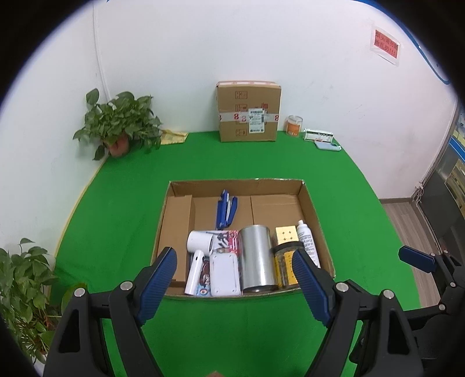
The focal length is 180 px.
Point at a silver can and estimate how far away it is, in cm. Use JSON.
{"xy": [257, 258], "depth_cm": 38.3}
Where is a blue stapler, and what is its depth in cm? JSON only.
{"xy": [226, 209], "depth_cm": 52.5}
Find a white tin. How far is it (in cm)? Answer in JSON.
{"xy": [225, 274], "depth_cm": 39.0}
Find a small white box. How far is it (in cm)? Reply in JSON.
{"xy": [318, 135], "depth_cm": 83.5}
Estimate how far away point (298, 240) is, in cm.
42.4
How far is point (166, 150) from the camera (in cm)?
81.6
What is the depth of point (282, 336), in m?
0.312
